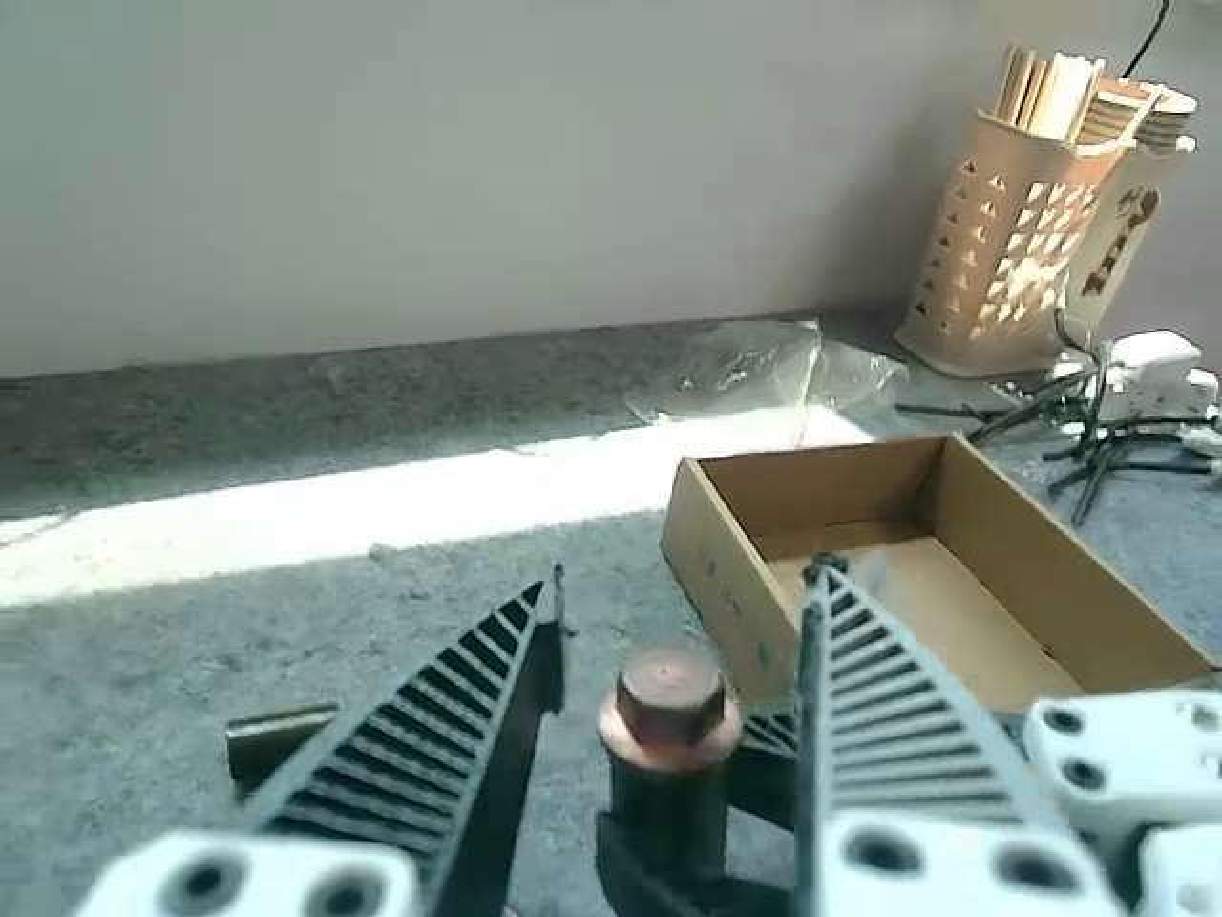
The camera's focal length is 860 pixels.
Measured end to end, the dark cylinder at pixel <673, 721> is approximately 3.1 centimeters.
